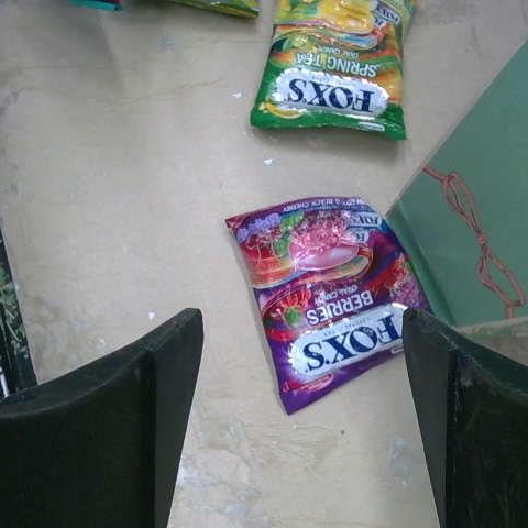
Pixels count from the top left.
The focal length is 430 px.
Query: From where this photo was taken, how far away is the green packet at (333, 74) in metres?
Result: 0.376 meters.
Query: Check whether the purple packet at (336, 285) measures more than 0.3 meters from side to side. Yes or no?
Result: No.
Query: What distance is the purple packet at (336, 285) from the camera at in metres?
Result: 0.328 meters.
Query: How far is it from the green packet at (333, 74) over to the purple packet at (336, 285) in metres?
Result: 0.189 meters.
